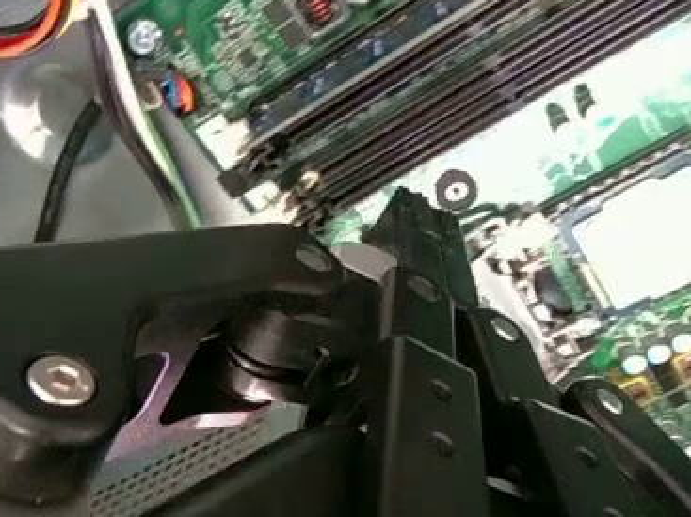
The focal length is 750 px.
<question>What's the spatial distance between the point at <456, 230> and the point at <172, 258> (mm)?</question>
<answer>77</answer>
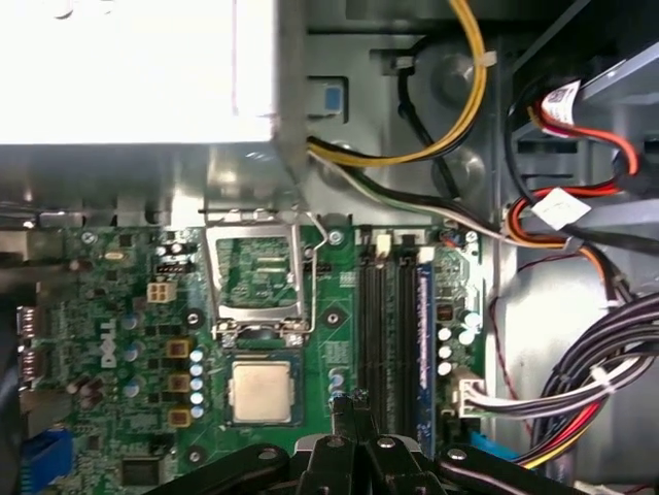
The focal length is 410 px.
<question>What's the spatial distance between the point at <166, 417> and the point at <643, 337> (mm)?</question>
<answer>228</answer>
